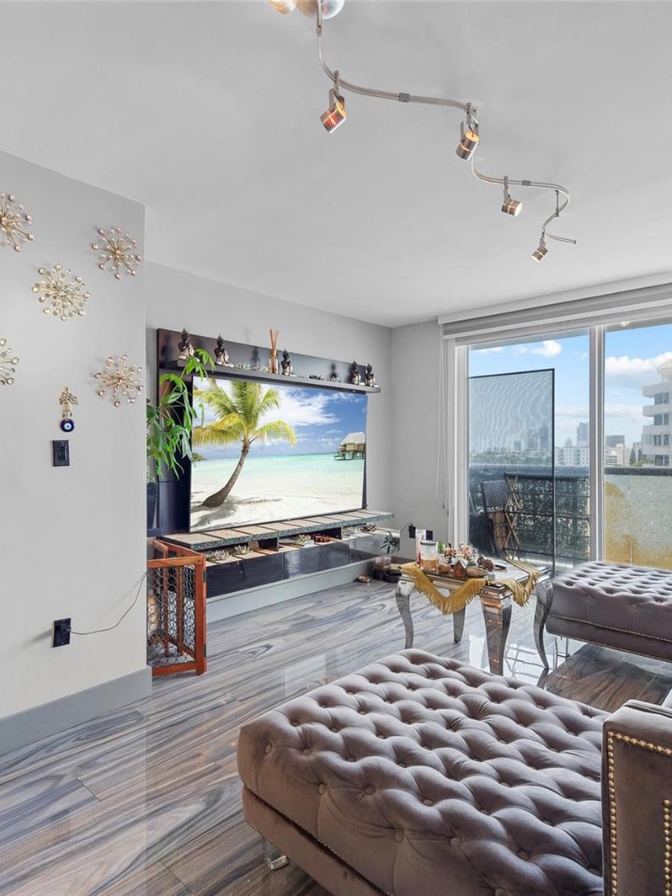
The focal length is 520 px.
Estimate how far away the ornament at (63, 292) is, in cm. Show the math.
Edge pixels: (31, 292), (89, 292)
Actual span ≈ 25.2 cm
Span in the image = 89 − 31 = 58 px
Depth = focal length × actual span / span in the image = 520 × 25.2 / 58 = 225.9 cm
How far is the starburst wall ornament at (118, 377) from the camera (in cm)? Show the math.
Edge pixels: (120, 355), (119, 407)
Actual span ≈ 24.4 cm
Span in the image = √((120 − 119)² + (407 − 355)²) = 52 px
Depth = focal length × actual span / span in the image = 520 × 24.4 / 52 = 244.0 cm
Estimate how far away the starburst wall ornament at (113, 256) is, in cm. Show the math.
Edge pixels: (117, 226), (118, 279)
Actual span ≈ 24.9 cm
Span in the image = √((118 − 117)² + (279 − 226)²) = 53 px
Depth = focal length × actual span / span in the image = 520 × 24.9 / 53 = 244.3 cm
